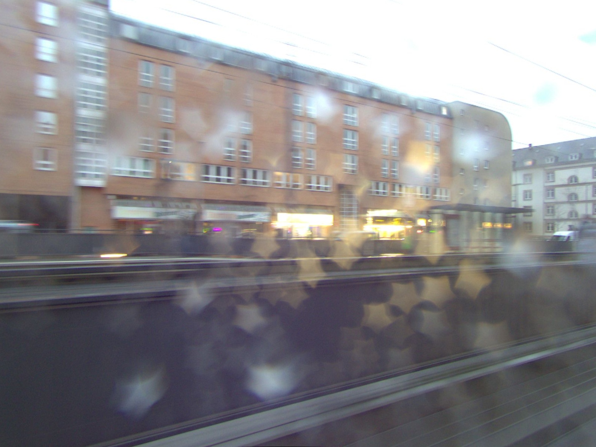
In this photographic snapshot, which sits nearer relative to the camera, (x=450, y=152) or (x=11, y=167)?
(x=11, y=167)

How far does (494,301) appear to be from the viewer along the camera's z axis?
137 inches

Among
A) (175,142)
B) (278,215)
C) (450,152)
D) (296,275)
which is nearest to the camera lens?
(296,275)

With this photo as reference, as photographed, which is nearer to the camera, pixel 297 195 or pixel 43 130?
pixel 43 130

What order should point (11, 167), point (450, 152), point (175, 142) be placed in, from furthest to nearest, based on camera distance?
1. point (450, 152)
2. point (175, 142)
3. point (11, 167)

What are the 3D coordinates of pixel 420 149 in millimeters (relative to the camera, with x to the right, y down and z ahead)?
(16321, -9468, 49674)

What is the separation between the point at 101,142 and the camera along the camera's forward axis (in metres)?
30.2

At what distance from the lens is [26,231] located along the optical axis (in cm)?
1177

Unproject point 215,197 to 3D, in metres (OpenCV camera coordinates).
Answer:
(-8.19, -2.45, 36.00)

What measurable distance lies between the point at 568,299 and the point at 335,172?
38.7 metres

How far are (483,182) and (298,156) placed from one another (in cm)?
3111

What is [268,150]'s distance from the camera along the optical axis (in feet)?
125

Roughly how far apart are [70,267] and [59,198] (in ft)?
102

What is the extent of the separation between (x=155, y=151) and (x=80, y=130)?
5952 millimetres

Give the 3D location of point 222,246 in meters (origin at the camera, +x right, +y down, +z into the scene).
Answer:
(-3.20, 0.92, 15.27)

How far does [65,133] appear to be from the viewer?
94.3ft

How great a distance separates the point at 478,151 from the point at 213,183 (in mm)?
40858

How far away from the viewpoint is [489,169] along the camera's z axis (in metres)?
56.5

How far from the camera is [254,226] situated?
38306 millimetres

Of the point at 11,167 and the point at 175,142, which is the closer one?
the point at 11,167

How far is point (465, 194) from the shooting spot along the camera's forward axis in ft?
176

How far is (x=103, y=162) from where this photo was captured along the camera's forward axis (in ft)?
98.8

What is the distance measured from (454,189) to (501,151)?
13.1 meters
